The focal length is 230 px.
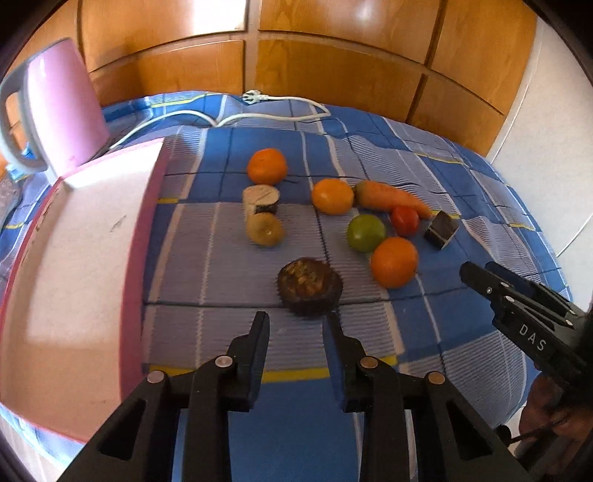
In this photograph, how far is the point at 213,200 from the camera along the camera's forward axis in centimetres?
20.3

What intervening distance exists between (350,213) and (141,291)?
0.20 metres

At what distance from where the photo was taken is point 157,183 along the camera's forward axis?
18.6 cm

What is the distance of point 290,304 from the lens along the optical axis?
13.9 cm

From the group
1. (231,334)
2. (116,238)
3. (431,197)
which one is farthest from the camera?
(431,197)

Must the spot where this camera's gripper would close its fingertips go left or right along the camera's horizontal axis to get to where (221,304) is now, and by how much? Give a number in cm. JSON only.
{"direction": "left", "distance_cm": 4.8}

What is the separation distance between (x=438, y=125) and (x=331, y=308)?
606 millimetres

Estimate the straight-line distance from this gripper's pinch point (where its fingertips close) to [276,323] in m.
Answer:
0.02

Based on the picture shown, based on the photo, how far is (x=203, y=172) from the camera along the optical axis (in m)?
0.23

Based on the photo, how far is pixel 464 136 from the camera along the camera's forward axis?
45.6 cm

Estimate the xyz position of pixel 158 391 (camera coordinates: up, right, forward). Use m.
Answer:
(-0.043, -0.044, 0.055)

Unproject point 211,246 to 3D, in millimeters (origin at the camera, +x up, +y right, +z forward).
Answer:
(9, -65, 172)

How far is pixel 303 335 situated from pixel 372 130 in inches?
14.96

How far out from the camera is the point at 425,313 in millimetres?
156

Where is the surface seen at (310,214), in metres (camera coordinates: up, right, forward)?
(0.040, 0.015, 0.208)

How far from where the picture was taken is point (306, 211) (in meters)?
0.21

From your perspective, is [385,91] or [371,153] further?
[385,91]

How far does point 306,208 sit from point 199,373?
0.18m

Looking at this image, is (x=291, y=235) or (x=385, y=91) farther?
(x=385, y=91)

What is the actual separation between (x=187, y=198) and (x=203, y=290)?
0.10m

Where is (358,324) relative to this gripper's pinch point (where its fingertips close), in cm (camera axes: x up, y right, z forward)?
(-1.1, 4.5, 1.7)

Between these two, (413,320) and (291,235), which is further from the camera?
(291,235)

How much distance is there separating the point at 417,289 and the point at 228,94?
1.475ft

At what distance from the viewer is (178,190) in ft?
0.67

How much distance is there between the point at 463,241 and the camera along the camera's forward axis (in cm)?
21.8

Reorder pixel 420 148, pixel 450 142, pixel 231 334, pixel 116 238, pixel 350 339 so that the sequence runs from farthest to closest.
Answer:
pixel 450 142
pixel 420 148
pixel 116 238
pixel 231 334
pixel 350 339

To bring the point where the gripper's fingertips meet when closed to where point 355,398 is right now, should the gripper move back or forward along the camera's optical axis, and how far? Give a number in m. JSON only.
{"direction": "back", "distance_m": 0.067}
